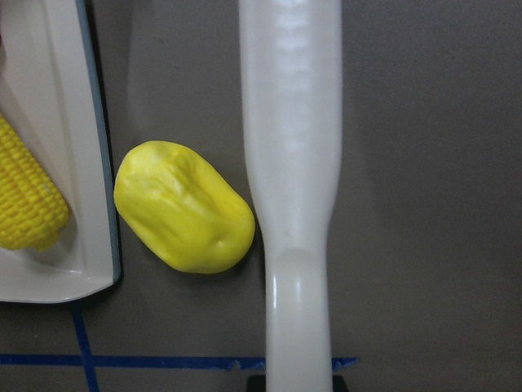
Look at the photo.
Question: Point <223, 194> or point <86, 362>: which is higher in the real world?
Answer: point <223, 194>

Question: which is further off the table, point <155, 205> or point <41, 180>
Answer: point <155, 205>

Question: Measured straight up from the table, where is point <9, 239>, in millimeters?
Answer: 40

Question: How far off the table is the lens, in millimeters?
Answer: 240

